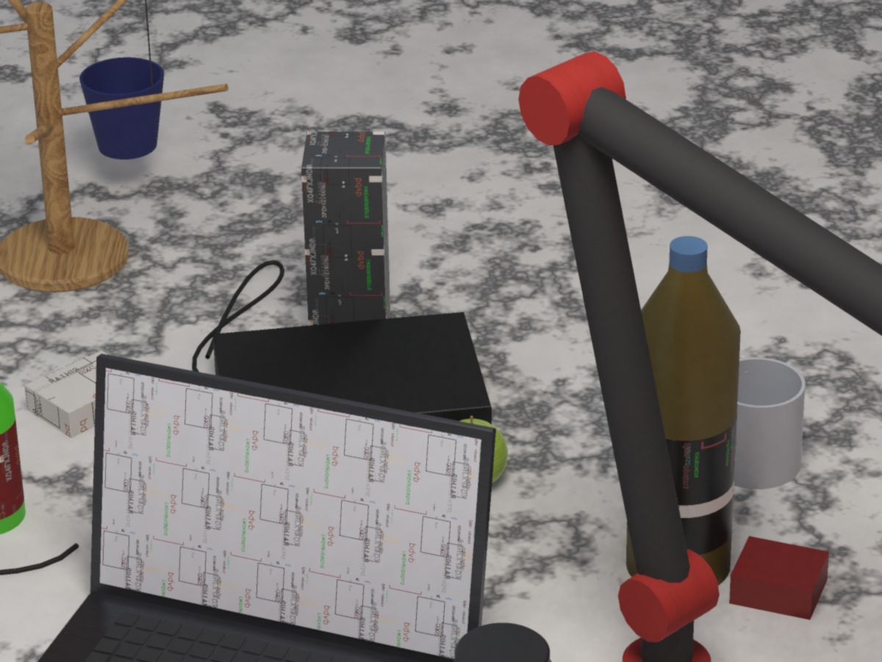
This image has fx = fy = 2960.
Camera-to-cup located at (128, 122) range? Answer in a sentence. It's 2.99 m away.
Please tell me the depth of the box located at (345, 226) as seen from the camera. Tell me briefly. Estimated at 2.72 m.
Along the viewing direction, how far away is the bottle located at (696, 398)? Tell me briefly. Close to 2.36 m.
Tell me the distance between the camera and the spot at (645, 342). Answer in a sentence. That's 2.23 m.
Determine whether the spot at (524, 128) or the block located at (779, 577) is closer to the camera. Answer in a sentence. The closer one is the block located at (779, 577).
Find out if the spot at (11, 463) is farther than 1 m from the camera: Yes
